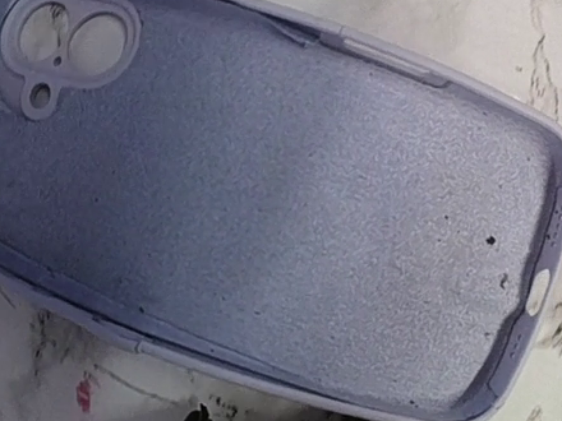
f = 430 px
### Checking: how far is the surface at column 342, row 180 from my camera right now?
0.091 m.

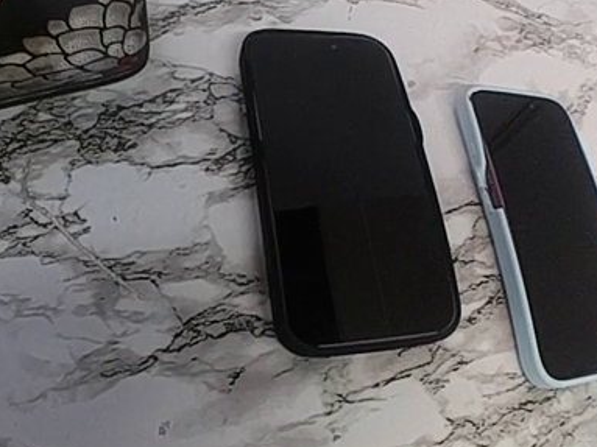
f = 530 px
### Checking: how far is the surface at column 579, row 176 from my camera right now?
0.250 m.

